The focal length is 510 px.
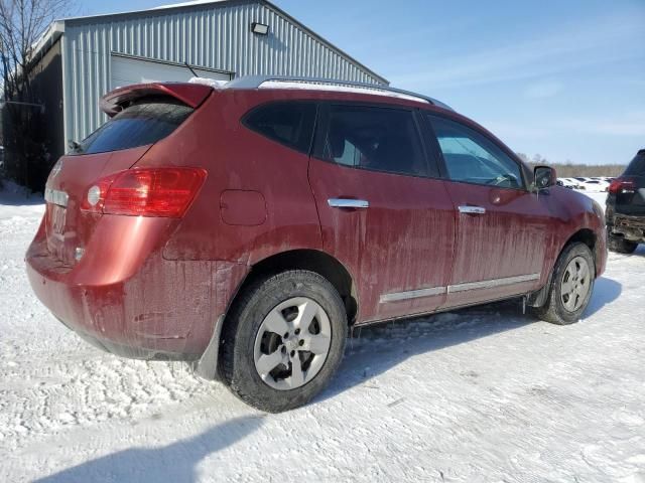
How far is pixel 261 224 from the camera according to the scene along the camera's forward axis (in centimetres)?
256

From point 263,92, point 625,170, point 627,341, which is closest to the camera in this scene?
point 263,92

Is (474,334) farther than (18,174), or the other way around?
(18,174)

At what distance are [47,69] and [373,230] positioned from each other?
43.5 ft

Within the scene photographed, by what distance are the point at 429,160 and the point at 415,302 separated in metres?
0.97

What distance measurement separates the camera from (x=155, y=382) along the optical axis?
9.99ft

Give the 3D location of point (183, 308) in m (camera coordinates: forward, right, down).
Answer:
(2.41, -0.65, 0.32)

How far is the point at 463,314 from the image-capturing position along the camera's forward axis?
479 centimetres

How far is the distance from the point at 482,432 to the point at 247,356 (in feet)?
4.21

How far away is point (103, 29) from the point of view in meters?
11.6

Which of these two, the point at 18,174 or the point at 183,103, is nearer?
the point at 183,103

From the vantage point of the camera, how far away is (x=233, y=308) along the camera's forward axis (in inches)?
103

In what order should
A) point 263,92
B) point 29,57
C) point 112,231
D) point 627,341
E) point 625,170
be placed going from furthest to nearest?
point 29,57 > point 625,170 > point 627,341 > point 263,92 > point 112,231

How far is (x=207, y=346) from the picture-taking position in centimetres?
251

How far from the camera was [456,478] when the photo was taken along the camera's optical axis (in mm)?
2260

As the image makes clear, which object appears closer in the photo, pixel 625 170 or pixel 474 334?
pixel 474 334

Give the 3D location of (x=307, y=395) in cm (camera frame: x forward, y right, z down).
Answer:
(286, -8, 86)

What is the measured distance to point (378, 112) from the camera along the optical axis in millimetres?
3334

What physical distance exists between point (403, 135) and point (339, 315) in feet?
4.31

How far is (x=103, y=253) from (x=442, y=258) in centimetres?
210

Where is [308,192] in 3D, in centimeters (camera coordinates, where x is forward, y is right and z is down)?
(277, -7, -26)

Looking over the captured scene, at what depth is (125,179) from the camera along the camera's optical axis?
7.79ft

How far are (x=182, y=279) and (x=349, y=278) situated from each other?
3.37 feet
